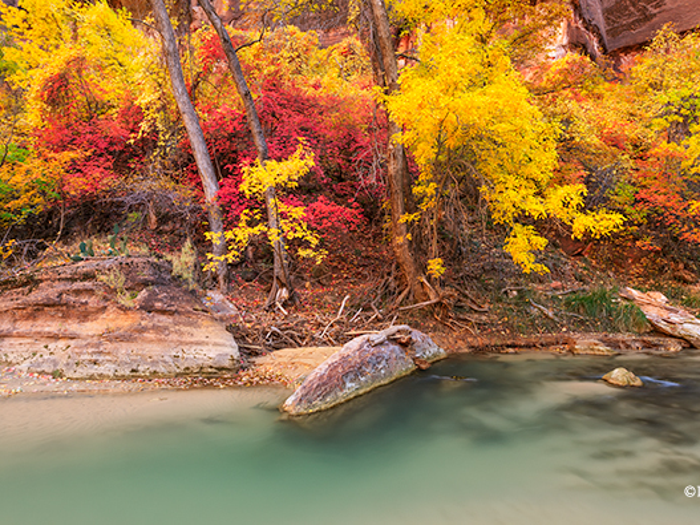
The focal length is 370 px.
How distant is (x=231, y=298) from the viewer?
9849mm

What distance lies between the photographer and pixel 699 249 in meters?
13.8

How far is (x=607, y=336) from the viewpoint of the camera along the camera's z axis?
30.2 ft

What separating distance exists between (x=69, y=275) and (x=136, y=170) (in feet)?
19.9

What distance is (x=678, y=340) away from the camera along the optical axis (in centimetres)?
902

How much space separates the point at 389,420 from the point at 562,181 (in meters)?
10.3

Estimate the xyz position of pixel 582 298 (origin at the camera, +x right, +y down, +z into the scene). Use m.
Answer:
(6.41, 0.99, 10.22)

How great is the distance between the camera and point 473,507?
3.30m

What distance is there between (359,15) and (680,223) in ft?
41.7

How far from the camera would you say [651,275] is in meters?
13.7

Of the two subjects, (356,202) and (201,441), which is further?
(356,202)

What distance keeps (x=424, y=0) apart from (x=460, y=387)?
9108 millimetres

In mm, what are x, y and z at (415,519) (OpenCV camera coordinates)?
(548, 2149, 3132)

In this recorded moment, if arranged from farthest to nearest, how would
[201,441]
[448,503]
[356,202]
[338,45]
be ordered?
[338,45] → [356,202] → [201,441] → [448,503]

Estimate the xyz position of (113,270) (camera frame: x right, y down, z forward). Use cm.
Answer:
(-438, 15, 703)

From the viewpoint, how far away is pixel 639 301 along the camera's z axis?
1050 cm

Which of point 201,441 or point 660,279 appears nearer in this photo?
point 201,441

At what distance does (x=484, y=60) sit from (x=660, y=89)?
10677 mm

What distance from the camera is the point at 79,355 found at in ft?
20.4

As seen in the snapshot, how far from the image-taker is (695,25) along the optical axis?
2225cm

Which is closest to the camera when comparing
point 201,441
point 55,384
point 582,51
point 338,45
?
point 201,441

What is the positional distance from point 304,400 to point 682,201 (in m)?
13.6

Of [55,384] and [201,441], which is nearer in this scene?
[201,441]
